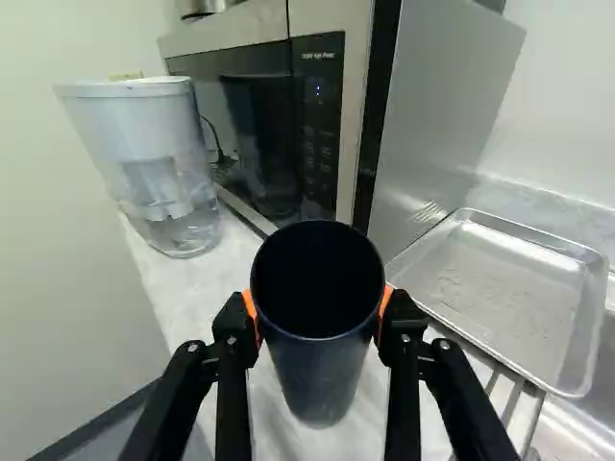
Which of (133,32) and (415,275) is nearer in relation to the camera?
(415,275)

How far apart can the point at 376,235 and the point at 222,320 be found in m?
0.204

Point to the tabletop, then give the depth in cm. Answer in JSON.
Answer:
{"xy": [192, 299], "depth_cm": 33.5}

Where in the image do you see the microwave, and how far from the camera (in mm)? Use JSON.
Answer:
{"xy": [328, 125], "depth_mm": 200}

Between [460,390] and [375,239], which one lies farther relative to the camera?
[375,239]

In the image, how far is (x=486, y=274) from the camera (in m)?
0.359

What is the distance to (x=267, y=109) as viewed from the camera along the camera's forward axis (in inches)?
10.08

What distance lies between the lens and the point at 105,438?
2.838 feet

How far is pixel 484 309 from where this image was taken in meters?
0.305

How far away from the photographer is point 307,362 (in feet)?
0.371

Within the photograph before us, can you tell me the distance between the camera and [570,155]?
38.0cm

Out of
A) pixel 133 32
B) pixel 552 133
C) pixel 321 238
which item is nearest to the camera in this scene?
pixel 321 238

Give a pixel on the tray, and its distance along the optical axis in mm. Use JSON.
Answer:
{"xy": [509, 292], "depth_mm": 328}

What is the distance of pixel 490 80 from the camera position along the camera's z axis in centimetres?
30.5

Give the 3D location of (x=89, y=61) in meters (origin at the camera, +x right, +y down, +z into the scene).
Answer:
(-0.541, -0.432, 0.520)

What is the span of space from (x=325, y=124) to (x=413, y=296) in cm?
25.5

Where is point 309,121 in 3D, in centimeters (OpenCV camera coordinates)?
(-0.6, -11.3, 21.5)

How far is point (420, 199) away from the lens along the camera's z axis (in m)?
0.321

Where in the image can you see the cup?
(317, 331)

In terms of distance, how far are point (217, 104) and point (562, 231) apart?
0.634 m

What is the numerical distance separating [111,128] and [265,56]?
0.657 ft
